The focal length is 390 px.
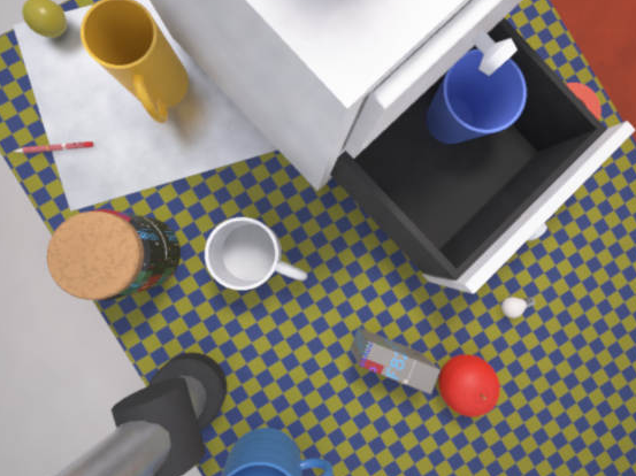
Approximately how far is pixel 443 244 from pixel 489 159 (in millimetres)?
125

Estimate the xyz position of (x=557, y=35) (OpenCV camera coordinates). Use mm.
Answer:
(326, -277, 522)

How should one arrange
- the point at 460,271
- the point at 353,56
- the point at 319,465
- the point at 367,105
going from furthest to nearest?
the point at 319,465, the point at 460,271, the point at 367,105, the point at 353,56

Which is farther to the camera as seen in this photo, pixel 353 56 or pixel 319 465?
pixel 319 465

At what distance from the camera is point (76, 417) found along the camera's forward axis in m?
1.35

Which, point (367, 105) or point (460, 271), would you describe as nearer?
point (367, 105)

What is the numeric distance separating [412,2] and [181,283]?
1.326ft

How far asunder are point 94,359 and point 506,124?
144.5 cm

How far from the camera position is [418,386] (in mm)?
429

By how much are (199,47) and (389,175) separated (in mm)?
255

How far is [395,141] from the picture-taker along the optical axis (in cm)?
48.9

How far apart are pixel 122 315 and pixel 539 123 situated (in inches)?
21.72

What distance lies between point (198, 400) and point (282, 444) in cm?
11.6

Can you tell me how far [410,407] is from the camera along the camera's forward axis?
502mm

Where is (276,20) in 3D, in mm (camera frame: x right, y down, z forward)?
(-21, -110, 196)

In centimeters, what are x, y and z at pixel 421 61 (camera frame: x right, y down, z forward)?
(5.8, -9.9, 21.7)

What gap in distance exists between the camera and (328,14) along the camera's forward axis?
19.8 centimetres

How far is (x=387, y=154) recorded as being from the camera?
19.23 inches

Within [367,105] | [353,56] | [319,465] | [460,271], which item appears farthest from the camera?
[319,465]

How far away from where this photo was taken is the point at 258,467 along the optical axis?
48.8cm

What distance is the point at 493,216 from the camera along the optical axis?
0.43m

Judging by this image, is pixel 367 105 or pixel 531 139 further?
pixel 531 139

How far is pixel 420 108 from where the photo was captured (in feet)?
1.61
